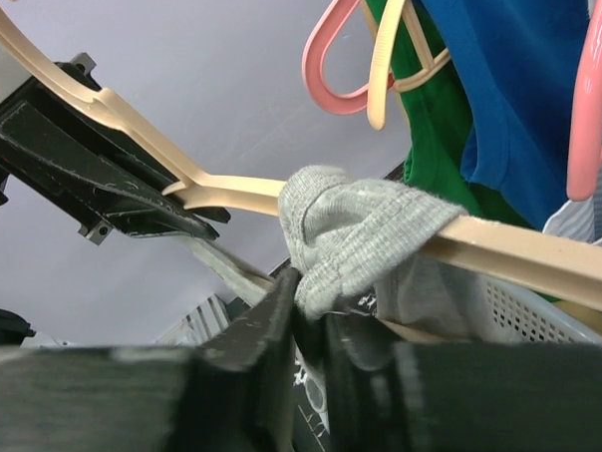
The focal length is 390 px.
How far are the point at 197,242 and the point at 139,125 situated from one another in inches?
3.52

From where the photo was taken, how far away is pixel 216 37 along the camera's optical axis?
2.147 ft

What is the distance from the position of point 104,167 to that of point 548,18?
323 mm

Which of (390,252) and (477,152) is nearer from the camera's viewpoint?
(390,252)

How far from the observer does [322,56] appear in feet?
0.948

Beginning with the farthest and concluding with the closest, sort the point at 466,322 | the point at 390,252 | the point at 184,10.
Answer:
the point at 184,10 > the point at 466,322 > the point at 390,252

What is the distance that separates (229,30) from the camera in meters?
0.658

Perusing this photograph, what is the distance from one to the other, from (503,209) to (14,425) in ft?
1.441

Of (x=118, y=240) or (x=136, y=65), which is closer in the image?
(x=136, y=65)

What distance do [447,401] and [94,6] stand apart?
71.1cm

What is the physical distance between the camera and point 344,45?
2.460 feet

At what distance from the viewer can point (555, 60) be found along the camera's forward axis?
300 millimetres

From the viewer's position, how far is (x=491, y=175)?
329 millimetres

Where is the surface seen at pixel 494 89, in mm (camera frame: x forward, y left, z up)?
(287, -145, 102)

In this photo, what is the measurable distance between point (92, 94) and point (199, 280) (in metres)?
0.711

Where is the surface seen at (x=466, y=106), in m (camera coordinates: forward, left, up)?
(0.340, -0.147, 0.106)

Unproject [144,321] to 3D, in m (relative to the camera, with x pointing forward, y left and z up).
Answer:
(0.824, 0.330, -0.201)

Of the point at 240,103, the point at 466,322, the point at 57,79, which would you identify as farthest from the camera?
the point at 240,103

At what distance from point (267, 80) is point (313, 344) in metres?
0.683

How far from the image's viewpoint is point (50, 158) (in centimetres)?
20.9

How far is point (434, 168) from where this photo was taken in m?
0.367

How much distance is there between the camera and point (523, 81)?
0.299 metres

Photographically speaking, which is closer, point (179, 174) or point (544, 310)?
point (179, 174)
